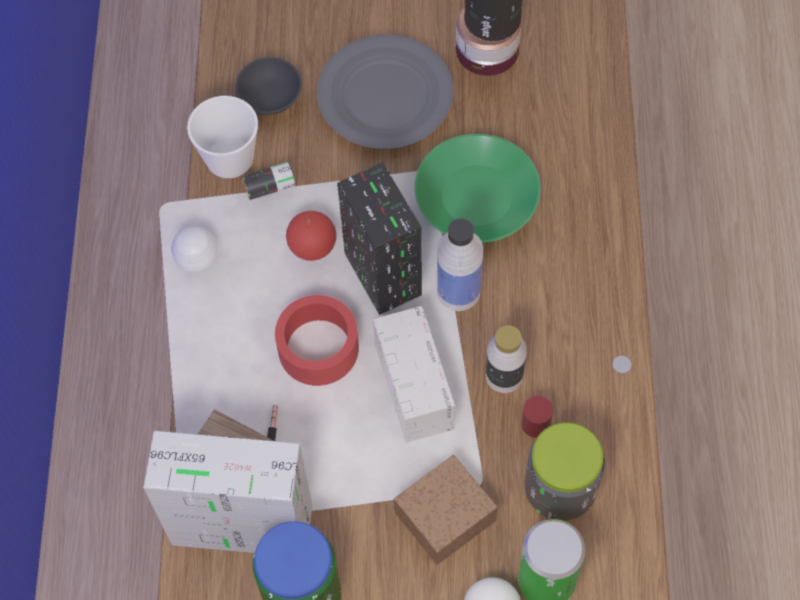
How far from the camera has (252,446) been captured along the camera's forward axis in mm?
1631

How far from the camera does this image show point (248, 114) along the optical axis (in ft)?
6.49

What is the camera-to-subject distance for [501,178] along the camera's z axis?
1997 millimetres

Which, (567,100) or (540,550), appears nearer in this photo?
(540,550)

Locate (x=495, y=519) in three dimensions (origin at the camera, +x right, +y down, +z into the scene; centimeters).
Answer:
(11.0, 25.3, 179.0)

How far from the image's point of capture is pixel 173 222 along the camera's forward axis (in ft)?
6.50

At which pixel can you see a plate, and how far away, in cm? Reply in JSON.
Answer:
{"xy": [385, 91], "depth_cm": 206.1}

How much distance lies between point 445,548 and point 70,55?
4.641 feet

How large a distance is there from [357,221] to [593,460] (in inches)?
15.00

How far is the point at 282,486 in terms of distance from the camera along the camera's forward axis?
1611mm

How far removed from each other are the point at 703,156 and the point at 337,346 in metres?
1.19

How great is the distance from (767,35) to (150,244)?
1234 mm

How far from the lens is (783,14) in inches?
117.90

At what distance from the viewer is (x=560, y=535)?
1.66 meters

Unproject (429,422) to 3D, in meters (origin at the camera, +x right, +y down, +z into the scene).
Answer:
(0.034, 0.142, 1.805)

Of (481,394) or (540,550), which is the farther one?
(481,394)

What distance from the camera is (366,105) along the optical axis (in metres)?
2.05

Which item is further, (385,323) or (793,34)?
(793,34)
